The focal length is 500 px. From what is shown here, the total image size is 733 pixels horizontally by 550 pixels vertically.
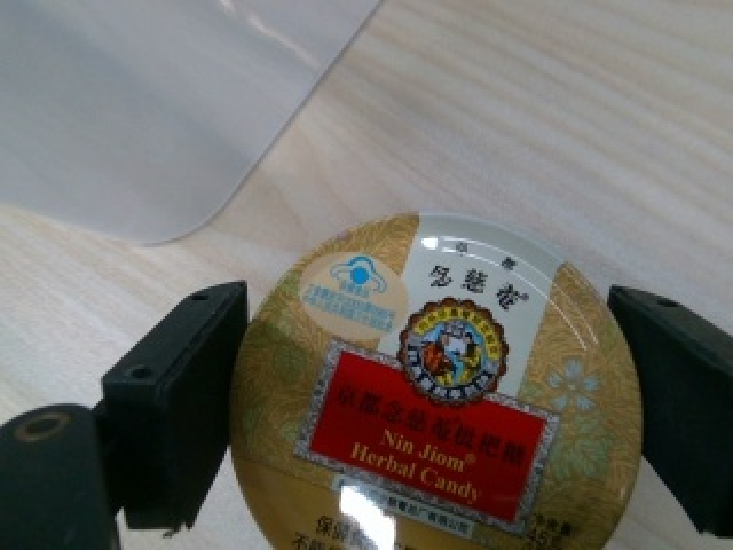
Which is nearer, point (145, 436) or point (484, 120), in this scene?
point (145, 436)

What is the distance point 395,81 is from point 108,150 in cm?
8.4

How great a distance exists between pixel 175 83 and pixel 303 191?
2.01 inches

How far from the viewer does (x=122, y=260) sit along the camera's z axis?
139mm

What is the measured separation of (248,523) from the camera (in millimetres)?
124

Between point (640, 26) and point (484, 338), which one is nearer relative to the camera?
point (484, 338)

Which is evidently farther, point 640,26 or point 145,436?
point 640,26

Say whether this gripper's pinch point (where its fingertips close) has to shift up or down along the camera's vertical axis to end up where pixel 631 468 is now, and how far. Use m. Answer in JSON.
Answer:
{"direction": "down", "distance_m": 0.021}

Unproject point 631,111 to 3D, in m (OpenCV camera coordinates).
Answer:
(0.072, -0.044, 0.133)

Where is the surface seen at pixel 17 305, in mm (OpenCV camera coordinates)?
(-98, 9, 140)

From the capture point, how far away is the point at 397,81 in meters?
0.140

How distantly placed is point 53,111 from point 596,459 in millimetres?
165

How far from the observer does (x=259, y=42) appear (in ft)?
0.474

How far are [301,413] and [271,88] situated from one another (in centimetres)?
10.3

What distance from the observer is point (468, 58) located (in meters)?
0.139

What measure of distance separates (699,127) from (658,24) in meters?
0.032

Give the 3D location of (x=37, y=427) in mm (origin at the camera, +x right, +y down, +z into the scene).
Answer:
(-40, 19, 61)

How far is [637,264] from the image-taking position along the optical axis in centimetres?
12.7

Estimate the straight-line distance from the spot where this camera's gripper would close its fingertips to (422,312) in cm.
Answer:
4.0

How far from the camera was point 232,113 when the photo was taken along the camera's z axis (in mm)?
142

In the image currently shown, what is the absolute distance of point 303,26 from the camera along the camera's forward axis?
144 mm

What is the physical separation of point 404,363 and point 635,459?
35 mm

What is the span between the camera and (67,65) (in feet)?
0.489

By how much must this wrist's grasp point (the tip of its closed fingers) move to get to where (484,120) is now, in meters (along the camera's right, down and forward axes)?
(0.022, -0.049, 0.024)

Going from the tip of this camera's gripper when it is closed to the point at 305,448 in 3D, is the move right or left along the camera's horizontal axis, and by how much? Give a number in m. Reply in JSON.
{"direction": "left", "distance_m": 0.020}
